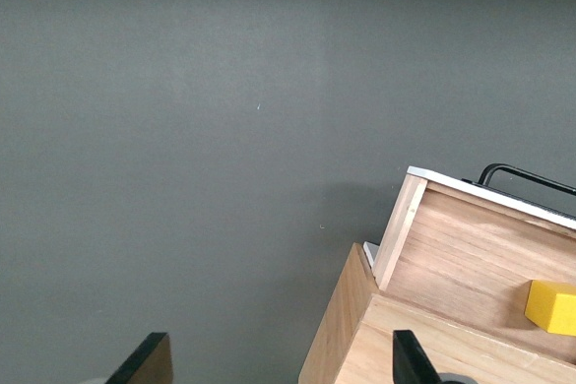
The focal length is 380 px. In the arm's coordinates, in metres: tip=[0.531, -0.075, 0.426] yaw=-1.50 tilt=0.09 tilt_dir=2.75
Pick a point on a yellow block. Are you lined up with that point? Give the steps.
Yellow block: pixel (558, 308)
Where the gripper would land: (312, 204)
Gap right in the picture ≈ 0.284 m
Gap up in the picture ≈ -0.098 m
Picture right, in the arm's axes = (cos(yaw), sin(yaw)) = (cos(-1.50), sin(-1.50)) = (0.071, -0.997)
Picture up, in the arm's axes = (-sin(yaw), cos(yaw)) = (0.997, 0.071)
Move = gap right × picture right + gap up × picture up = 0.284 × (0.071, -0.997) + (-0.098) × (0.997, 0.071) = (-0.078, -0.290) m
Goal = tip + move = (0.531, -0.075) + (-0.078, -0.290) = (0.453, -0.365) m
Length of the move = √((-0.078)² + (-0.290)²) = 0.300 m
Lined up (within 0.02 m)? 0.300 ≥ 0.02, so no
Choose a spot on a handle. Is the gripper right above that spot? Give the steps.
Handle: pixel (563, 188)
Where the gripper would land: (312, 204)
Gap right in the picture ≈ 0.288 m
Gap up in the picture ≈ 0.037 m
Picture right, in the arm's axes = (cos(yaw), sin(yaw)) = (cos(-1.50), sin(-1.50)) = (0.071, -0.997)
Picture up, in the arm's axes = (-sin(yaw), cos(yaw)) = (0.997, 0.071)
Move = gap right × picture right + gap up × picture up = 0.288 × (0.071, -0.997) + 0.037 × (0.997, 0.071) = (0.057, -0.285) m
Goal = tip + move = (0.531, -0.075) + (0.057, -0.285) = (0.588, -0.360) m
Length of the move = √(0.057² + (-0.285)²) = 0.291 m
Lined up (within 0.02 m)? 0.291 ≥ 0.02, so no
